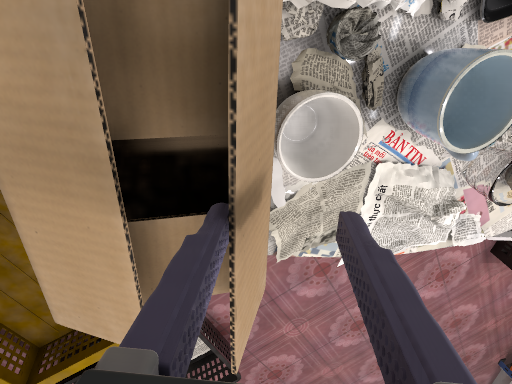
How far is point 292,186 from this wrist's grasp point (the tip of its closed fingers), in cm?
22.5

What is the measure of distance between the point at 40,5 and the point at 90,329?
204mm

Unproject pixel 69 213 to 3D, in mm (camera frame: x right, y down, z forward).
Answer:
(-104, 12, 173)

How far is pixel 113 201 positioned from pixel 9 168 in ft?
0.21

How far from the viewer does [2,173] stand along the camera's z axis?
0.17 meters

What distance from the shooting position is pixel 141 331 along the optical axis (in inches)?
3.15

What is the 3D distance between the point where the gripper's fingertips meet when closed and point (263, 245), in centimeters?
6.7

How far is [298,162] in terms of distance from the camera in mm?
339

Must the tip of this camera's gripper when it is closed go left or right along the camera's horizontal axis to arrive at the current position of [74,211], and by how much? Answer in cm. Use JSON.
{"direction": "left", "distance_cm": 11.6}

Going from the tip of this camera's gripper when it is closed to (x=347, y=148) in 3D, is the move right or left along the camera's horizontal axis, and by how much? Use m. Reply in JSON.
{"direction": "right", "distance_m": 0.080}

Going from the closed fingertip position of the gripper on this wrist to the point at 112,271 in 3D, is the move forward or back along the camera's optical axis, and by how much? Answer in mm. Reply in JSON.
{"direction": "forward", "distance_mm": 20}

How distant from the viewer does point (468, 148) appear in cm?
31.7

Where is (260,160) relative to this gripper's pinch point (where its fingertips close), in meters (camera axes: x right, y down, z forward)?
(-0.013, -0.034, 0.009)

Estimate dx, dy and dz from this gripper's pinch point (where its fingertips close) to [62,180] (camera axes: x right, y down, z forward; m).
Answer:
(-0.117, -0.022, -0.004)

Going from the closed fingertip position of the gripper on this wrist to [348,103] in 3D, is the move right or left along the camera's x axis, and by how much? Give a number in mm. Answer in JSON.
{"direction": "right", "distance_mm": 70}

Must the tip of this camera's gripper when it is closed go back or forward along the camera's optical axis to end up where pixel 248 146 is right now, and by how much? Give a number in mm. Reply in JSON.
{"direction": "back", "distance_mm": 20}

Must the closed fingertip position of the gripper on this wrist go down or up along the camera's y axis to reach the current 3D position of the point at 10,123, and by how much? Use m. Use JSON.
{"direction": "up", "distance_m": 0.050}

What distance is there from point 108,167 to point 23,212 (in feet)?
0.26

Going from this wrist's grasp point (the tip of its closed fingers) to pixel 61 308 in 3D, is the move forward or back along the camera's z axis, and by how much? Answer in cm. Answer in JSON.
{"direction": "forward", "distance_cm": 5.5}

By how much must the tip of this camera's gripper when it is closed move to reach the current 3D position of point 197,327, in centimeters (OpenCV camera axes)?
(-3.4, 2.7, -6.8)
